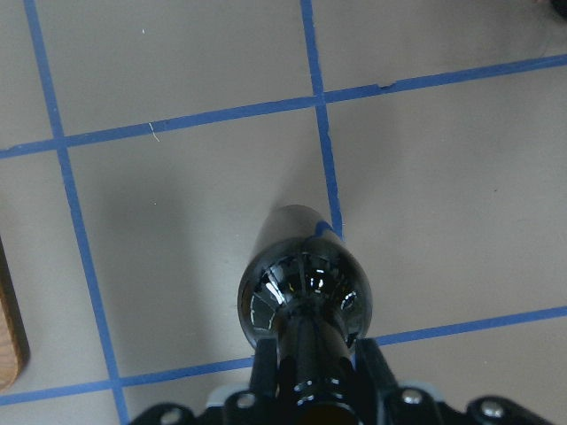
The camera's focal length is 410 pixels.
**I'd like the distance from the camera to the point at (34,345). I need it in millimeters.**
Roughly 403 mm.

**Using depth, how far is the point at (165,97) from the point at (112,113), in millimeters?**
About 50 mm apart.

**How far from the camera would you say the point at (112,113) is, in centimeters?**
It's 37.3 cm away.

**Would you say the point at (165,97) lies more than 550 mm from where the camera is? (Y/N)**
N

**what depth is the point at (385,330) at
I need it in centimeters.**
Its depth is about 40.4 cm.

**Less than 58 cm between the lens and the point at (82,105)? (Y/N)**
Y

